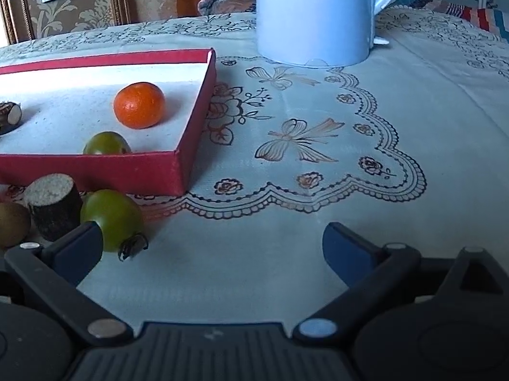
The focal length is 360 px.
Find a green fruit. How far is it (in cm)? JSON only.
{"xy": [117, 214], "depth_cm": 17.5}
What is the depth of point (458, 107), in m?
0.29
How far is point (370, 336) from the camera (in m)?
0.05
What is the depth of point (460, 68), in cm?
37.4
